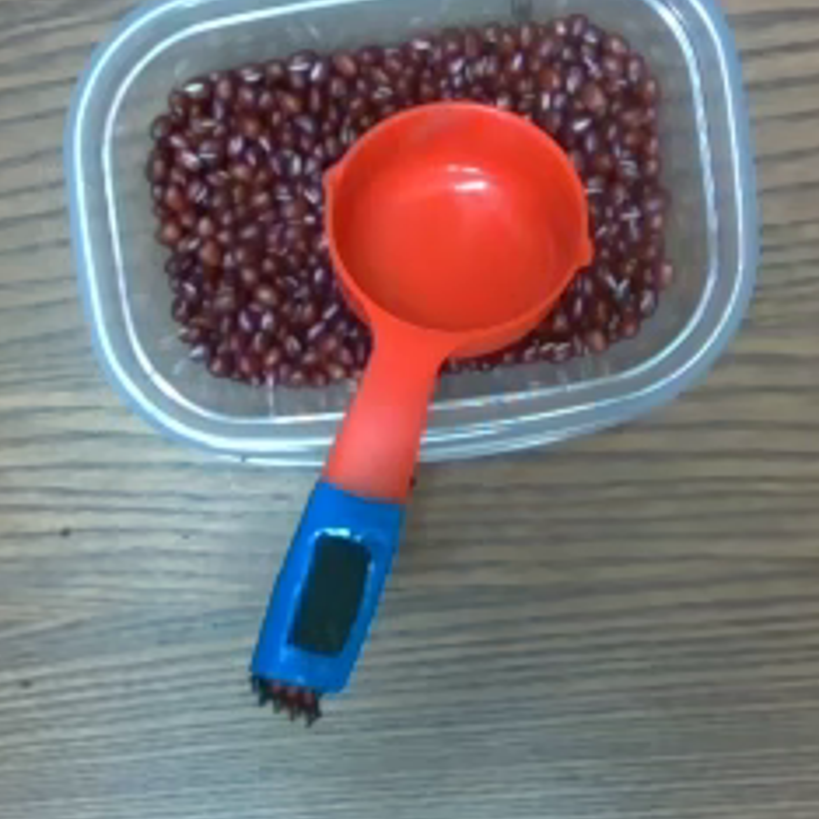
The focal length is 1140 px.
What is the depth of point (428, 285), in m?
0.277
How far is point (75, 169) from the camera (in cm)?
27.3
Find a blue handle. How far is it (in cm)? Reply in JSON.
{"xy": [327, 596], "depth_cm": 25.5}
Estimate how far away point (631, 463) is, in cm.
33.6
